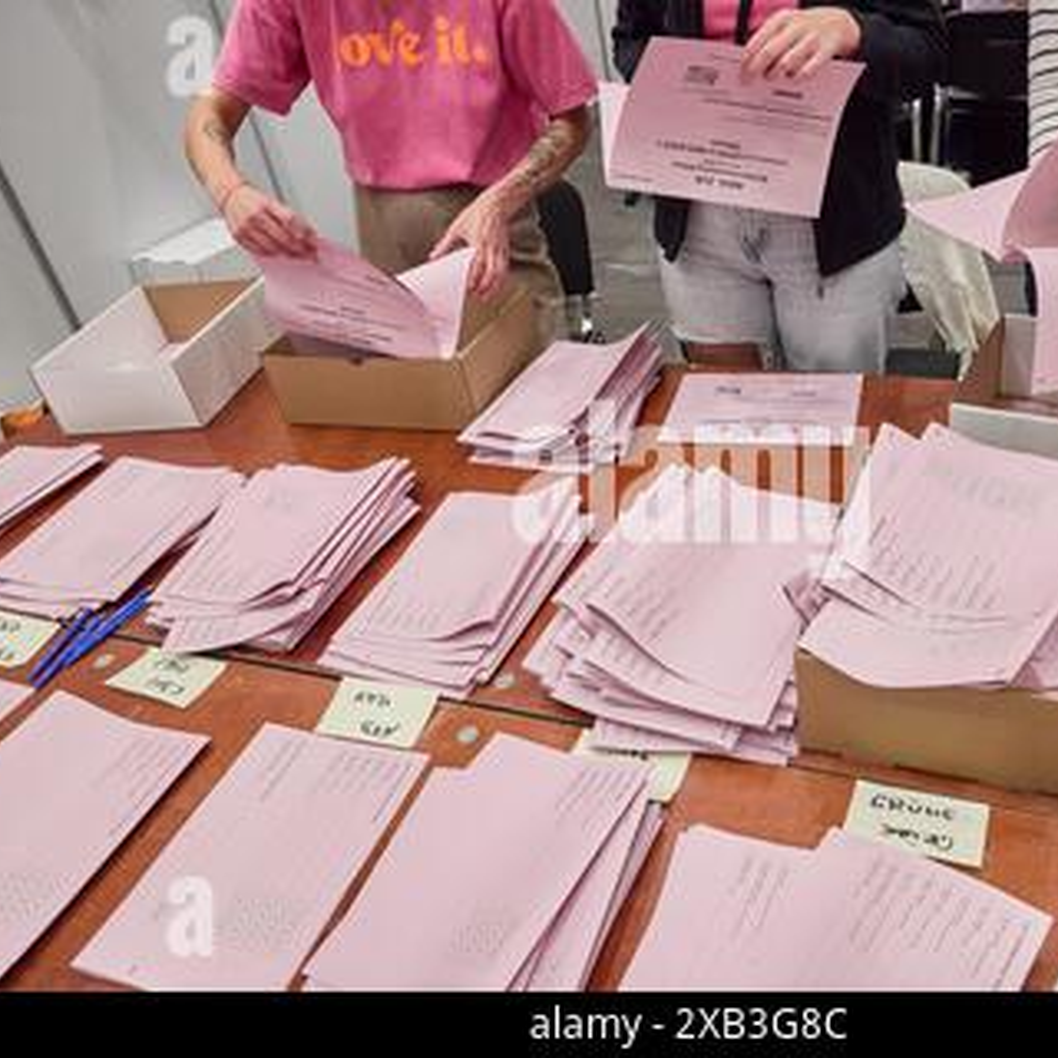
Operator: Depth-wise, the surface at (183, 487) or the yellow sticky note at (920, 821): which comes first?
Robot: The yellow sticky note at (920, 821).
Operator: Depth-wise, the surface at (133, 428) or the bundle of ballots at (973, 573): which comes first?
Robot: The bundle of ballots at (973, 573).
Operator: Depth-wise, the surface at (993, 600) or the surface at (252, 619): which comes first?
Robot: The surface at (993, 600).
